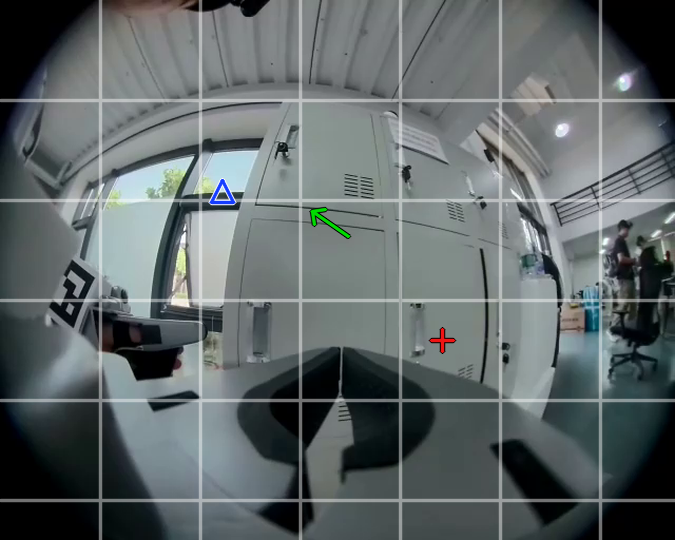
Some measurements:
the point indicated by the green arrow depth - 293 mm
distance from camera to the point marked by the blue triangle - 1038 mm
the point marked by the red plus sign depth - 298 mm
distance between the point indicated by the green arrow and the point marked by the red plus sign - 383 mm
